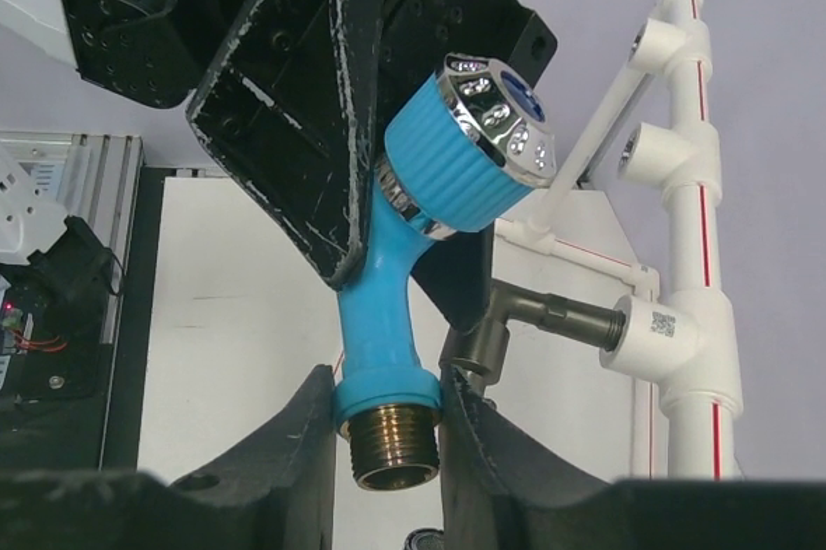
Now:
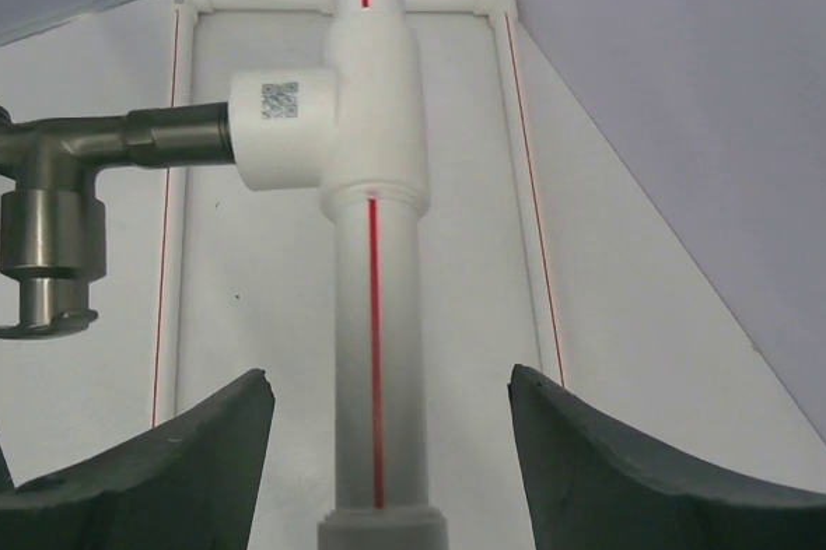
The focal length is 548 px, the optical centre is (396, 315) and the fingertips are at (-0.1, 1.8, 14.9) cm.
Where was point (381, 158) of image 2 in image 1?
[725, 381]
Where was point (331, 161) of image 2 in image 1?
[686, 370]
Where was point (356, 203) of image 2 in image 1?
[705, 402]
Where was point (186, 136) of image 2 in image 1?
[586, 322]
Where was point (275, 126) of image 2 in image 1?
[656, 338]
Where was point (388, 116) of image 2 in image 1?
[730, 358]
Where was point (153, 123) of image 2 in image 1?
[567, 307]
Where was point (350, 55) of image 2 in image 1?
[703, 312]
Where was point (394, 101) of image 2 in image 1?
[733, 350]
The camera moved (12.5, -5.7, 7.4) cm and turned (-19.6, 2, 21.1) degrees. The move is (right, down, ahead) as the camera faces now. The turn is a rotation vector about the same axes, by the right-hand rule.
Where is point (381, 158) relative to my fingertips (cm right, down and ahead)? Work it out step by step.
Match in image 1: (725, 381)
Lens distortion: small
With the camera's turn undone = (725, 381) rotated by (19.6, -2, -21.1) degrees = (684, 70)
Parallax in x = 684 - 381 = 303 px
Pixels from centre = 684 - 396 = 288 px
Depth = (focal length · move right - pixels from centre · move ahead) / parallax = (548 · 12.5 - 288 · 7.4) / 303 = (6850 - 2131.2) / 303 = 4718.8 / 303 = 15.6 cm
Right of the camera = (x - centre x) · depth / focal length = (381 - 396) · 15.6 / 548 = -0.4 cm
Down from the camera = (y - centre y) · depth / focal length = (158 - 315) · 15.6 / 548 = -4.5 cm
Offset = (right, down, depth) - fingertips = (-0.4, -4.5, 15.6) - (-0.1, 1.8, 14.9) = (-0.3, -6.3, 0.7) cm
Would the fingertips close on that exact spot? no
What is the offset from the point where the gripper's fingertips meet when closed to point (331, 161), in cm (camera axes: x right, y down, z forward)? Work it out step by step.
Match in image 1: (686, 370)
Lens distortion: small
With the camera's turn undone = (686, 370) rotated by (19.6, -2, -21.1) degrees = (643, 73)
Parallax in x = 643 - 331 = 312 px
Pixels from centre = 643 - 396 = 247 px
Depth = (focal length · move right - pixels from centre · move ahead) / parallax = (548 · 12.5 - 247 · 7.4) / 312 = (6850 - 1827.8) / 312 = 5022.2 / 312 = 16.1 cm
Right of the camera = (x - centre x) · depth / focal length = (331 - 396) · 16.1 / 548 = -1.9 cm
Down from the camera = (y - centre y) · depth / focal length = (161 - 315) · 16.1 / 548 = -4.5 cm
Offset = (right, down, depth) - fingertips = (-1.9, -4.5, 16.1) - (-0.1, 1.8, 14.9) = (-1.8, -6.3, 1.2) cm
Would the fingertips close on that exact spot? no
